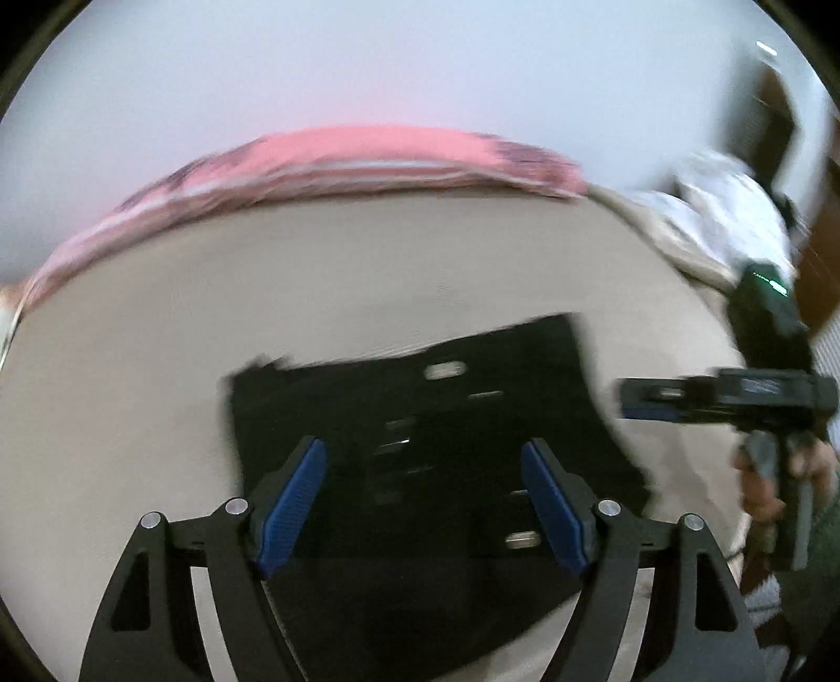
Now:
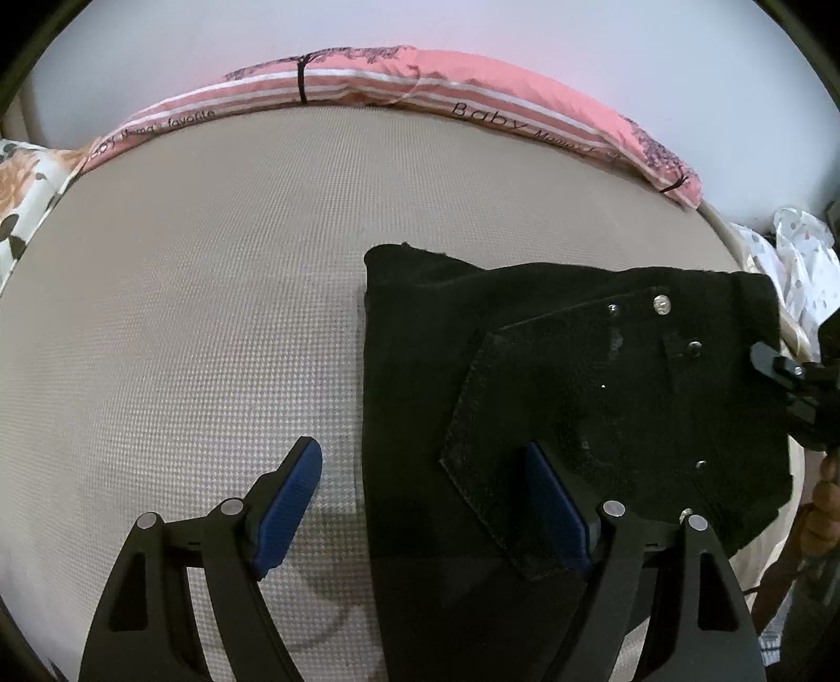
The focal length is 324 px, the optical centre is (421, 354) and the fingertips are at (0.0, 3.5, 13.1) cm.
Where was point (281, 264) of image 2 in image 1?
[175, 391]
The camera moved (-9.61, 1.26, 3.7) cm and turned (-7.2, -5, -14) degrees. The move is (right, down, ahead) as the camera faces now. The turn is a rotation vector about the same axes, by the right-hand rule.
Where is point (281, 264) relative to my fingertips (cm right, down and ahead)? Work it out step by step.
In image 1: (175, 391)
Lens distortion: too large to triangulate
Depth by eye ≈ 18.6 cm
Right of the camera ≈ -8.9 cm
Down from the camera ≈ -5.7 cm
From the fingertips = (right, down, depth) - fingertips = (-8.9, -5.7, 18.6) - (0.0, 3.5, 13.1) = (-8.9, -9.2, 5.5) cm
If I closed now, would that point be between the fingertips? no
